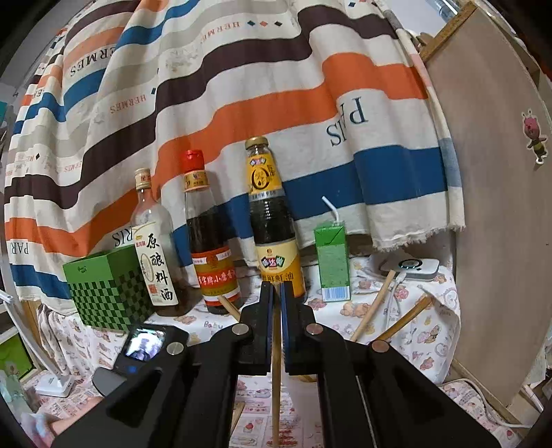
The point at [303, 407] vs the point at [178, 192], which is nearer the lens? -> the point at [303, 407]
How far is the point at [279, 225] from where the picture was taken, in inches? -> 11 inches
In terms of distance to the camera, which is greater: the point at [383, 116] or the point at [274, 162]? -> the point at [274, 162]
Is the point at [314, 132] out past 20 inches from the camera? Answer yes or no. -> no
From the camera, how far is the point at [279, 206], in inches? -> 11 inches
